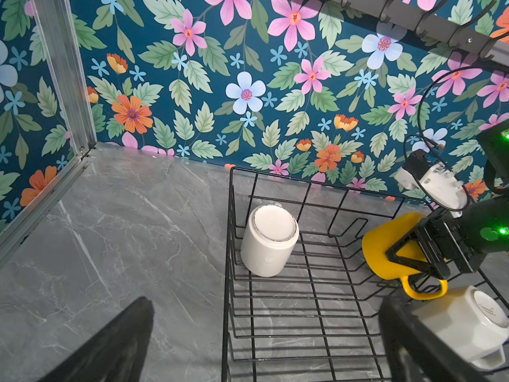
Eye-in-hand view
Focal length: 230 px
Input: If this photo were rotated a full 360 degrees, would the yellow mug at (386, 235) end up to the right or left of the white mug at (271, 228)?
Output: right
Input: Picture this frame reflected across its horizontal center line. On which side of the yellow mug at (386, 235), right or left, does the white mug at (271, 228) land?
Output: left
